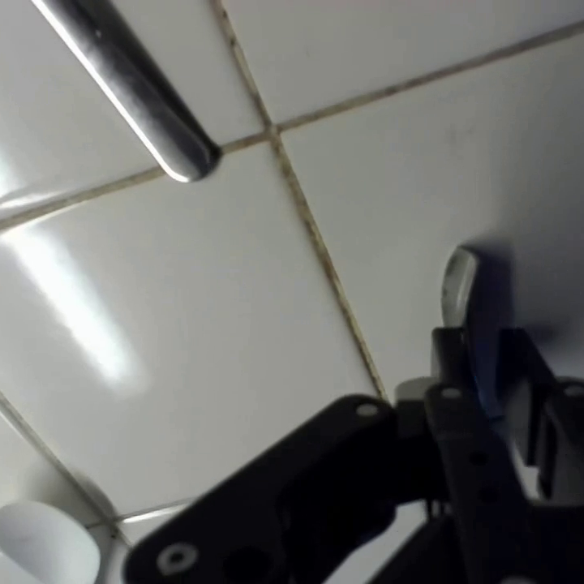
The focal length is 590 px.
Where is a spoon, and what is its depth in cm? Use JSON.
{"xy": [156, 105], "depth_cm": 13.9}
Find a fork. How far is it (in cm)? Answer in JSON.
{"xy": [458, 283], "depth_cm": 16.4}
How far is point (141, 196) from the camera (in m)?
0.152
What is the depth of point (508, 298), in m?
0.171
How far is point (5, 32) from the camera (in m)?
0.131
